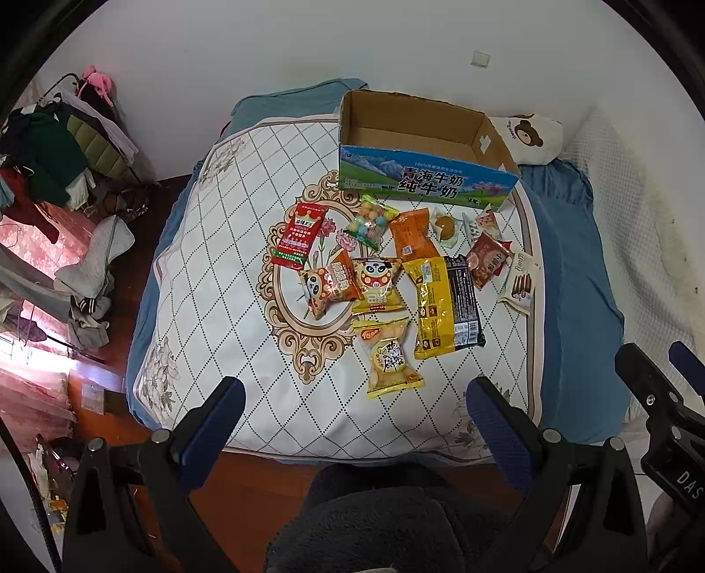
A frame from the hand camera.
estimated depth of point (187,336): 45.0 centimeters
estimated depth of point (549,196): 91.7 centimeters
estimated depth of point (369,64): 87.6 centimeters
